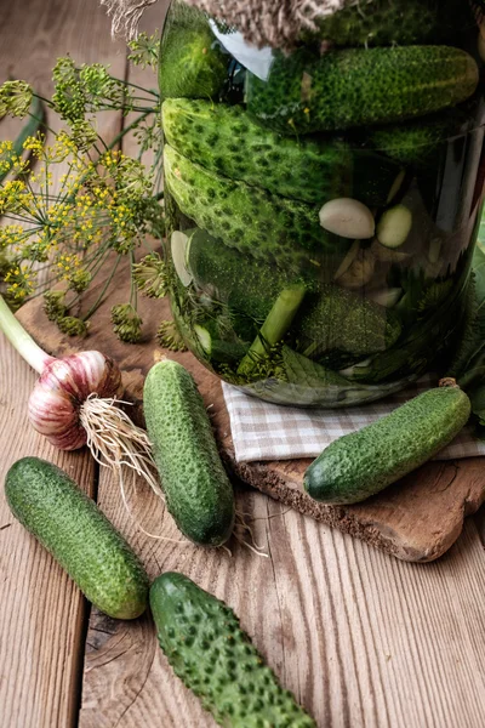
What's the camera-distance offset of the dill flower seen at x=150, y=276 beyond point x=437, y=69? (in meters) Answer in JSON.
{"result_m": 0.206}
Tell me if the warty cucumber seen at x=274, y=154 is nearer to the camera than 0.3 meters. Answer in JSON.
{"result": false}
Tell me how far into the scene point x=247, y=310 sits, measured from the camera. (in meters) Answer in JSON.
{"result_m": 0.670}
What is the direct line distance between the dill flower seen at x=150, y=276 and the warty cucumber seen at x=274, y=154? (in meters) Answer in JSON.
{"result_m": 0.199}
